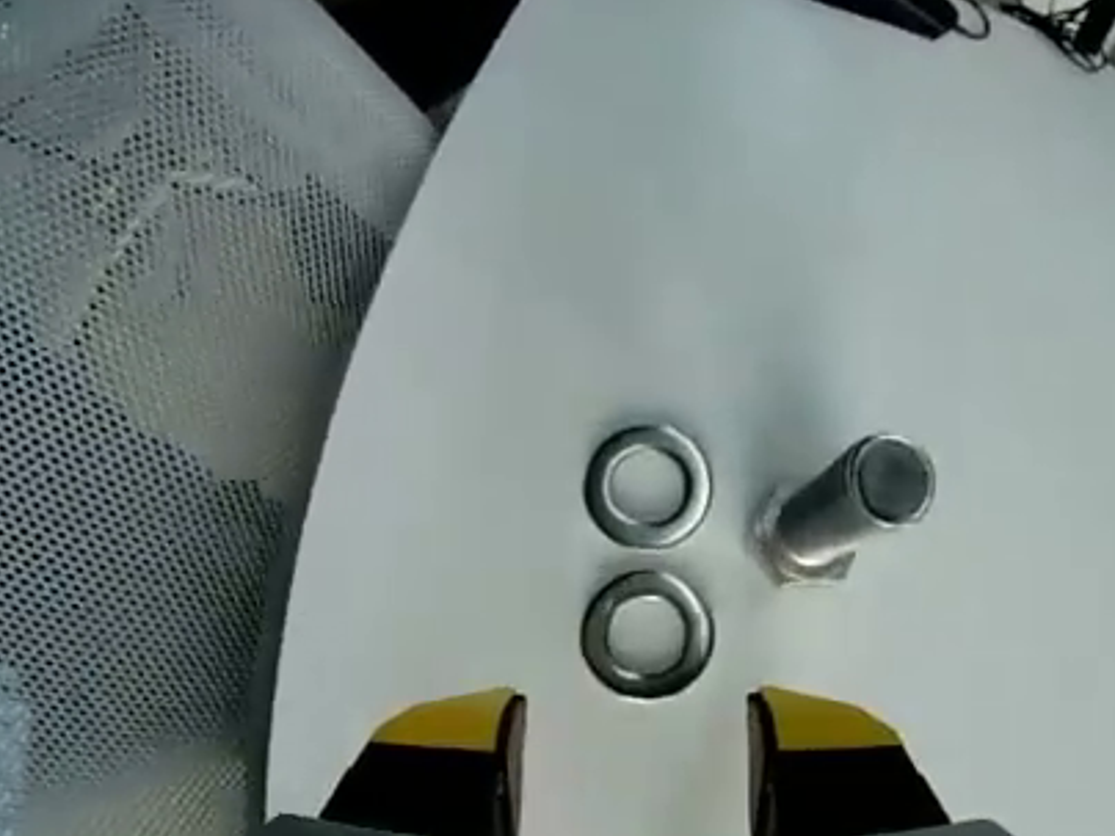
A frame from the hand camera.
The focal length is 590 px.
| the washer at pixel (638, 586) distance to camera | 16 cm. |
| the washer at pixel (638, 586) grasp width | 4 cm. |
